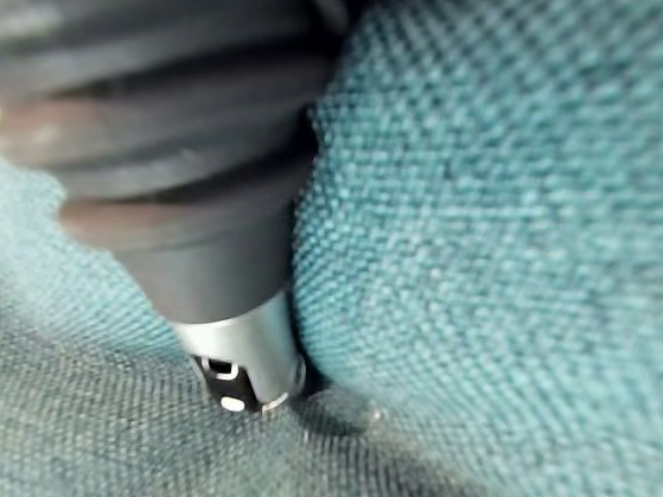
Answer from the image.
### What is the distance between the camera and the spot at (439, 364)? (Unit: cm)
6.0cm

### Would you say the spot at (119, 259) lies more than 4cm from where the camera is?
yes

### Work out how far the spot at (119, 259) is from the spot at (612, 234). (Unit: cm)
7.5cm

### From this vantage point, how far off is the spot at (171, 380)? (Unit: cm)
8.6cm

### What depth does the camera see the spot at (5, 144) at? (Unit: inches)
2.3in

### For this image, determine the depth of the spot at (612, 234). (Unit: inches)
1.6in

